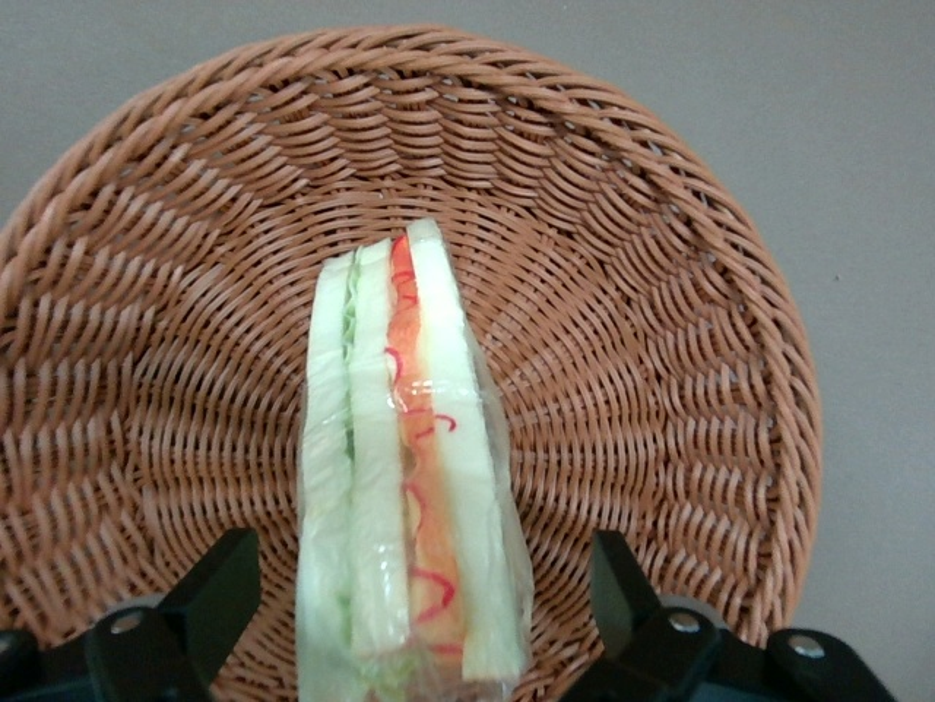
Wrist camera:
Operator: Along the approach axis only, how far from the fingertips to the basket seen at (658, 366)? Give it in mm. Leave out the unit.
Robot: 71
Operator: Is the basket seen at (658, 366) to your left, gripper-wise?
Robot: No.
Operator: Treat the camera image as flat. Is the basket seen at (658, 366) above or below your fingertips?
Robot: Above.
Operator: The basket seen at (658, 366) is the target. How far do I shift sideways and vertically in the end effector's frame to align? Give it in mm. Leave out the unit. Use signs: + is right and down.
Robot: (88, -38)
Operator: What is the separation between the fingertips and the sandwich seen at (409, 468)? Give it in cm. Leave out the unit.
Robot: 3.5
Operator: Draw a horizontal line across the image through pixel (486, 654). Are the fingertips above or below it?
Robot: Above.
